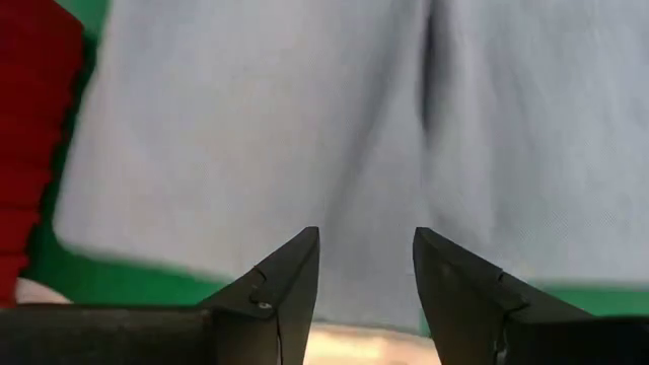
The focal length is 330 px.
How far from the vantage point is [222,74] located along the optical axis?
24.2 centimetres

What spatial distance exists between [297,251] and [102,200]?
0.23m

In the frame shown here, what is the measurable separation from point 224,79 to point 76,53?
132 mm

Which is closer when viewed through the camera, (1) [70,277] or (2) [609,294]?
(2) [609,294]

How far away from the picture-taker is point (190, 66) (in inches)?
9.85

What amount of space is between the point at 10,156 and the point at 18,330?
0.909 ft

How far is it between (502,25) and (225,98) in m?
0.19

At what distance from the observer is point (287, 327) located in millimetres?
67

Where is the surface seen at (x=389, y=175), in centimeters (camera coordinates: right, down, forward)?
(3.8, -0.6, 19.8)

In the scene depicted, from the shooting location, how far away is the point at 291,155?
0.713 feet

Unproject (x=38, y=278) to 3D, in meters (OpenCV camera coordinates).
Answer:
(-0.215, 0.069, 0.241)

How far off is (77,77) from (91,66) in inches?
0.58

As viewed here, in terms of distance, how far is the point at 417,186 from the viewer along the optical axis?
0.635 ft

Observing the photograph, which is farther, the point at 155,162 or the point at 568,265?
the point at 155,162

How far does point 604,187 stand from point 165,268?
0.27 meters

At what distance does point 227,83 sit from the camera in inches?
9.42

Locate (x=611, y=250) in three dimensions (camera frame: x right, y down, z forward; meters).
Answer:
(0.146, 0.033, 0.167)

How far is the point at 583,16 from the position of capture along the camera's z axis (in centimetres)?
19.0

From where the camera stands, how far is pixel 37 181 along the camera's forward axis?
0.811ft

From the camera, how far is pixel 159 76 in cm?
25.4

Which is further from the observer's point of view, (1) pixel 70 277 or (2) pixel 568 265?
(1) pixel 70 277
